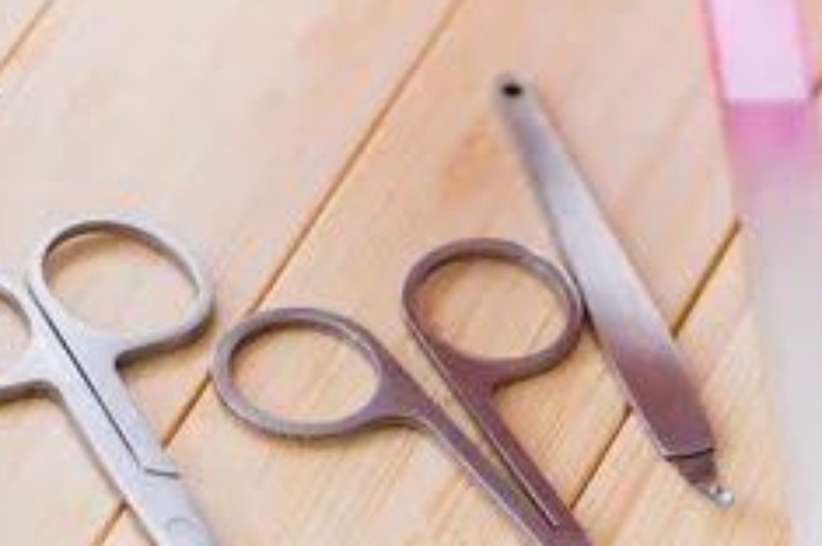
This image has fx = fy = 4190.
The nail file with glass surface near (795, 271) lies at roughly 59.4 centimeters from the camera.
Taking its longest dimension, the scissors handle ring near (341, 327) measures about 3.0 centimeters.
Seen from the camera, the curved nail scissors near (456, 442) lies at a depth of 57.0 centimeters.
